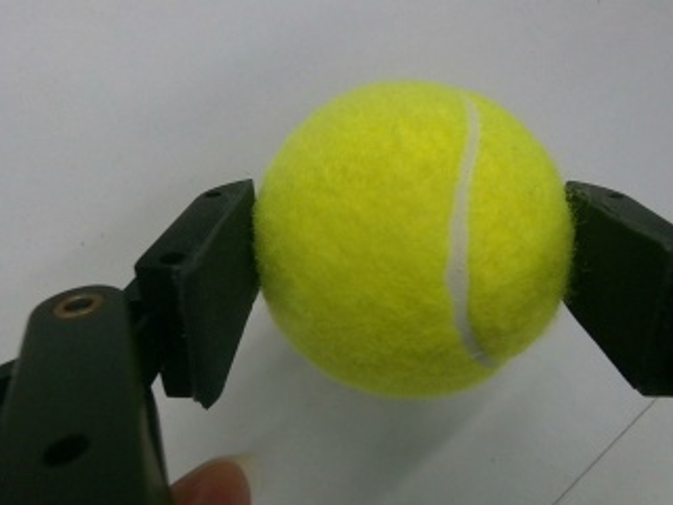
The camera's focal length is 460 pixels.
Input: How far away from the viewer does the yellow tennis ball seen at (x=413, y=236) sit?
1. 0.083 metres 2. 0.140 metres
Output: 1
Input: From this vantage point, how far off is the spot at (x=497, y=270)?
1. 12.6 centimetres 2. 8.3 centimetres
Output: 2
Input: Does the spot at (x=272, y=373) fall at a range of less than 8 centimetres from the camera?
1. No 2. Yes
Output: 1
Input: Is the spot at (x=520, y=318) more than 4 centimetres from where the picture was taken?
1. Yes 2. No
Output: 1
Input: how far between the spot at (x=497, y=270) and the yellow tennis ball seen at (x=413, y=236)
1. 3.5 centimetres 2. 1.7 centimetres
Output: 2
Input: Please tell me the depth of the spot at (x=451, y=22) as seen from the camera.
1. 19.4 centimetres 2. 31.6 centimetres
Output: 1
